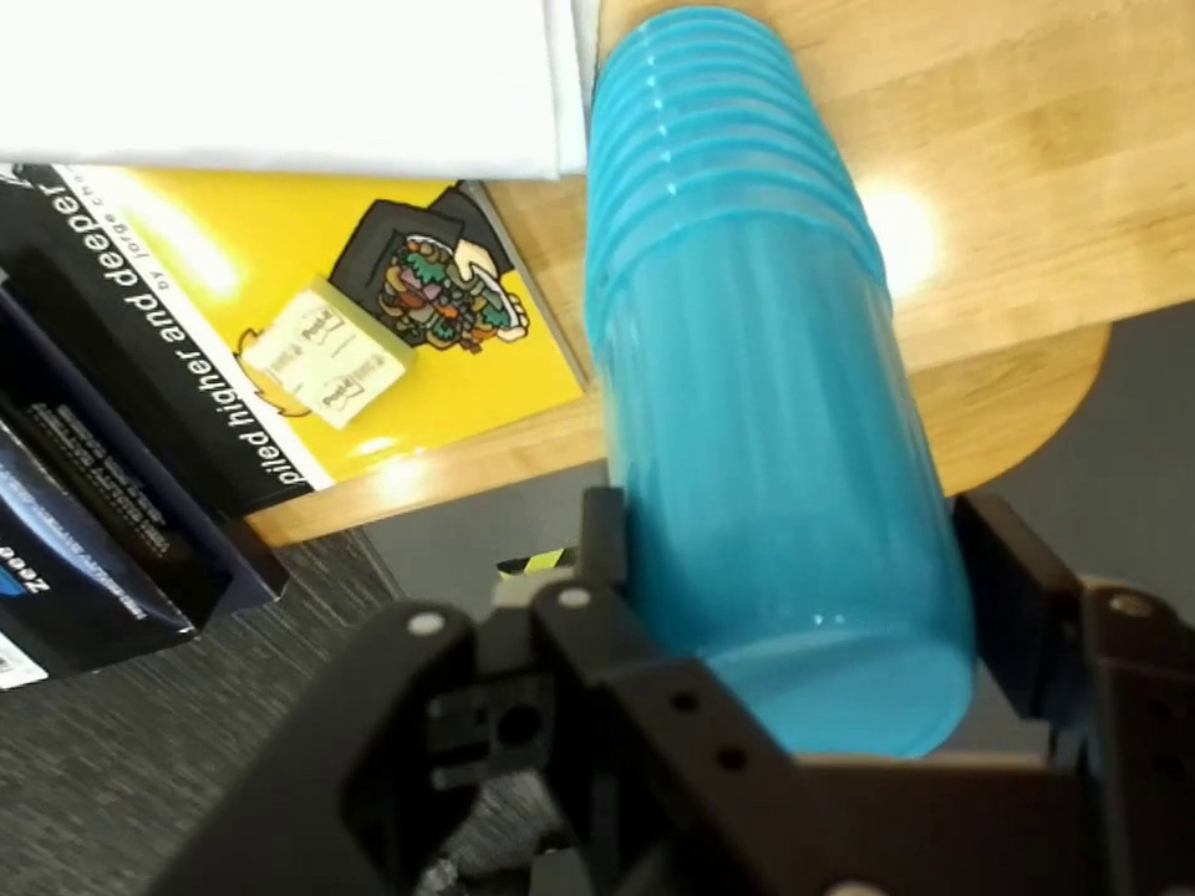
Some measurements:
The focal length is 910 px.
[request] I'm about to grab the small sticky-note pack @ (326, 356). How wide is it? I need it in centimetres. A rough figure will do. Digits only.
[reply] 5
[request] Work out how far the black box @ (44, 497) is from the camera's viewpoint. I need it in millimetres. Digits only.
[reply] 387
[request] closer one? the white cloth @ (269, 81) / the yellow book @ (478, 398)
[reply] white cloth
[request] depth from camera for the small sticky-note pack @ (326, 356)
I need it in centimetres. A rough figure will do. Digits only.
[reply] 38
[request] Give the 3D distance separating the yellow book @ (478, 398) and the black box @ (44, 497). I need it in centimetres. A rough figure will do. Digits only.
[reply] 19
